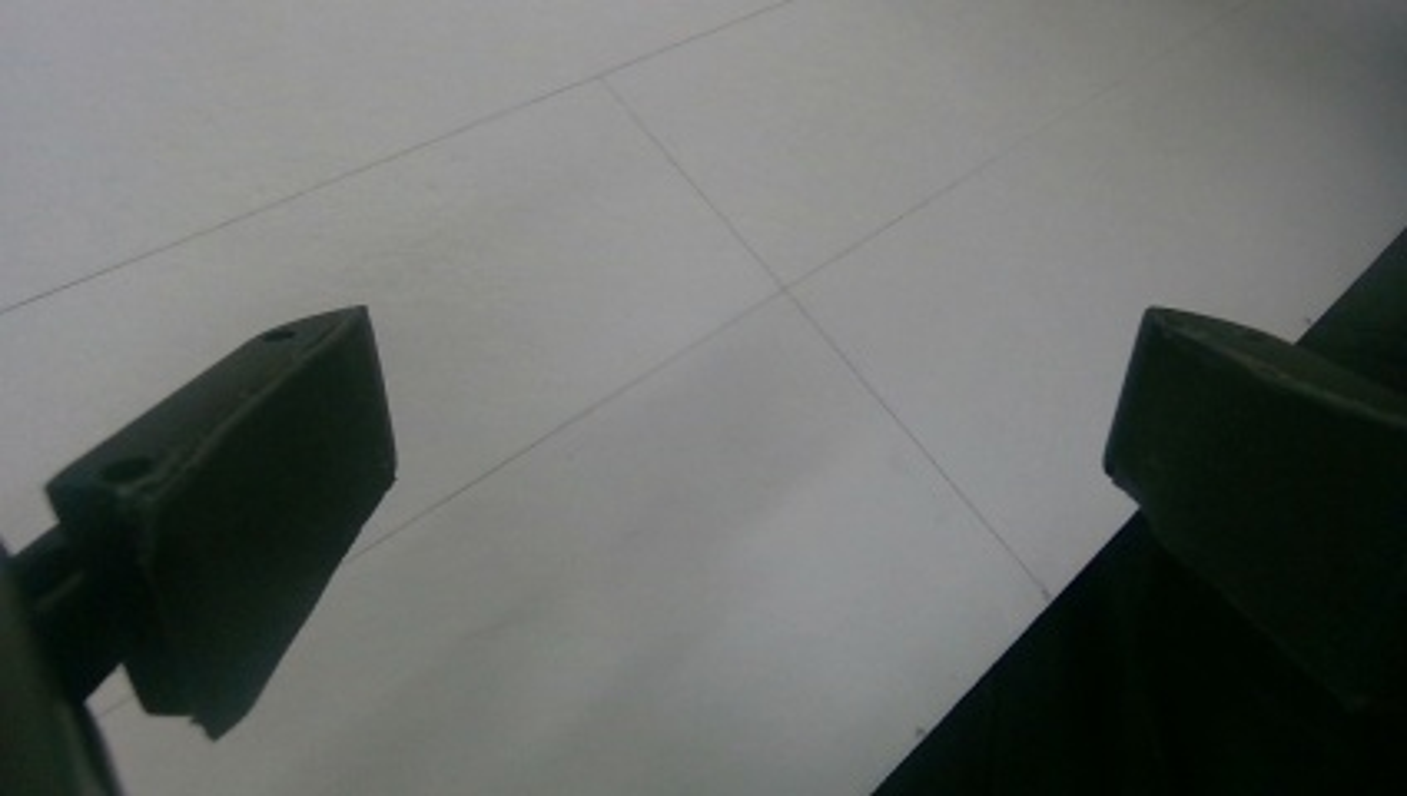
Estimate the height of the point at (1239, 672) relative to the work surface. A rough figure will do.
0 cm
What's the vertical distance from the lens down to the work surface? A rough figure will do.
17 cm
